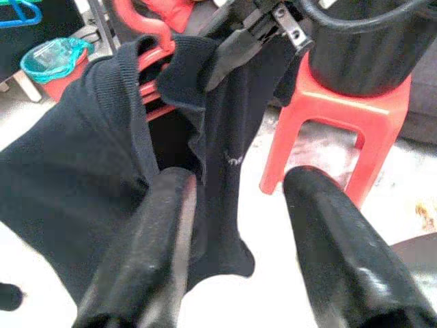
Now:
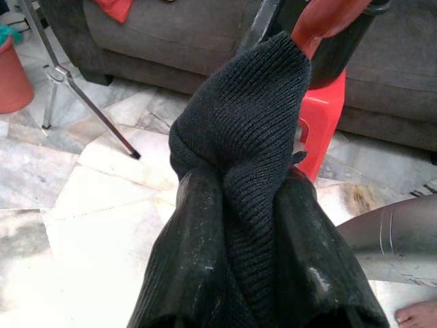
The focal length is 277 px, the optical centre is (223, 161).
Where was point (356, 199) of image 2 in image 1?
[417, 213]
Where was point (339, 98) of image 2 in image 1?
[401, 106]
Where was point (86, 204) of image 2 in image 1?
hidden
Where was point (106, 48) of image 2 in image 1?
hidden
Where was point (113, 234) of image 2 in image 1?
hidden
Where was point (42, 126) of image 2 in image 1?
hidden
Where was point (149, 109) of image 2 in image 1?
hidden
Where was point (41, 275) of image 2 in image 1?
hidden
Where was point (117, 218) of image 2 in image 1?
hidden
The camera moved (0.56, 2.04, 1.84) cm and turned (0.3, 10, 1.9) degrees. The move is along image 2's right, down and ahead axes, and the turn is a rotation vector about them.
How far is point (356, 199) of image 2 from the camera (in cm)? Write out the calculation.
Match in image 1: (417, 213)
Lens distortion: small
Without the rotation = (417, 213) rotated by (-0.3, -10, -1.9) degrees = (354, 204)
Disparity in y = 204 - 199 = 5 px, too small to triangulate
Estimated depth ~ 98.1 cm
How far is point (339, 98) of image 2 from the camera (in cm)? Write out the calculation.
Match in image 1: (401, 106)
Lens distortion: small
Without the rotation = (401, 106) rotated by (-0.3, -10, -1.9) degrees = (337, 108)
Disparity in y = 108 - 98 = 10 px
Pixels from centre = 108 - 161 = -53 px
Depth = (focal length * move down - pixels from centre * move ahead) / disparity = (277 * 2.04 - (-53) * 1.84) / 10 = (565.08 - (-97.52)) / 10 = 662.6 / 10 = 66.3 cm
